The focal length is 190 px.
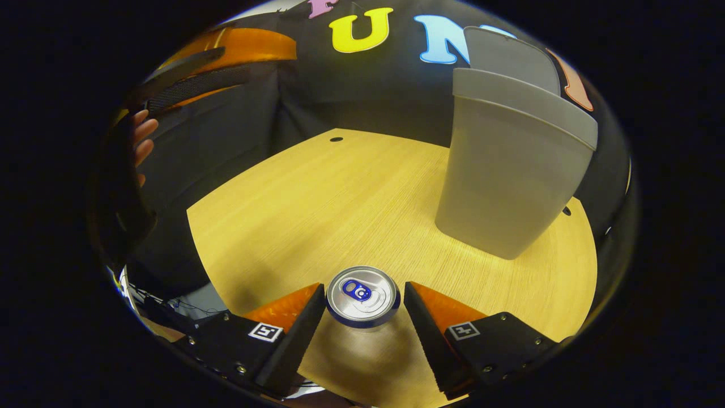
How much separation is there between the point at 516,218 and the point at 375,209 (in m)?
0.245

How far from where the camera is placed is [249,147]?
71.6 centimetres

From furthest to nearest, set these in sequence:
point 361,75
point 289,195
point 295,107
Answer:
point 295,107 → point 361,75 → point 289,195

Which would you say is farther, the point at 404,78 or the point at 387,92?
the point at 387,92

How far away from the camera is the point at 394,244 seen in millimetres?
276

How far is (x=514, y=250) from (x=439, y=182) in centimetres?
24.9

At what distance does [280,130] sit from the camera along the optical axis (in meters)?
0.805

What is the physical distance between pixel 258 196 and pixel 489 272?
516 mm

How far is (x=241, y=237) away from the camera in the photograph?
29.5 cm

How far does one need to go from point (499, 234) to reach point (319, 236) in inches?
11.38

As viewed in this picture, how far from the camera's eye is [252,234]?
301mm

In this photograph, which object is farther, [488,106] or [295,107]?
[295,107]

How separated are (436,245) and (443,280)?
0.226 ft

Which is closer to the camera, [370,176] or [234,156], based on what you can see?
[370,176]

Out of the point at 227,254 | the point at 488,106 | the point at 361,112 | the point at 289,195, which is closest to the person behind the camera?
the point at 488,106

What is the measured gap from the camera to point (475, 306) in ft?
0.577

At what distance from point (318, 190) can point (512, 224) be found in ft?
1.249

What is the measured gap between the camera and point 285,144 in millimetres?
872

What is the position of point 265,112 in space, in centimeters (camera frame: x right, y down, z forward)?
(-49.4, -54.8, 68.0)

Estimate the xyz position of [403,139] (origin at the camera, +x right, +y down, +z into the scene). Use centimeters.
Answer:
(14.6, -29.8, 62.0)

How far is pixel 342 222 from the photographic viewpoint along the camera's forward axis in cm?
31.8

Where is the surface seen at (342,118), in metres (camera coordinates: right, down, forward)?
(-0.097, -0.463, 0.713)

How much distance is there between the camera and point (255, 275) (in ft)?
0.763
